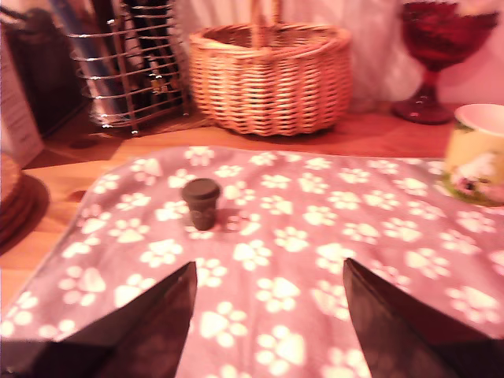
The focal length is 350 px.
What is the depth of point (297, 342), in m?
0.235
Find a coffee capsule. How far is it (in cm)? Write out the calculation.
Position in the image: (201, 201)
Opposite edges: (195, 179), (214, 225)
Span in pixels = √((214 - 195)² + (225 - 179)²) = 50 px
Actual span ≈ 4.6 cm
Distance from the camera = focal length · actual span / span in pixels = 350 · 4.6 / 50 = 32.2 cm
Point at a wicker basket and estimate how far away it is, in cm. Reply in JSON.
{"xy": [272, 75], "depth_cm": 41.7}
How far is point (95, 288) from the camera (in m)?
0.271
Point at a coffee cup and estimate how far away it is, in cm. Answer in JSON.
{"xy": [476, 153], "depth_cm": 33.7}
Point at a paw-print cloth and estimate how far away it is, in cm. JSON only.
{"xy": [315, 237], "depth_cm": 32.1}
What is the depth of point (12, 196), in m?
0.331
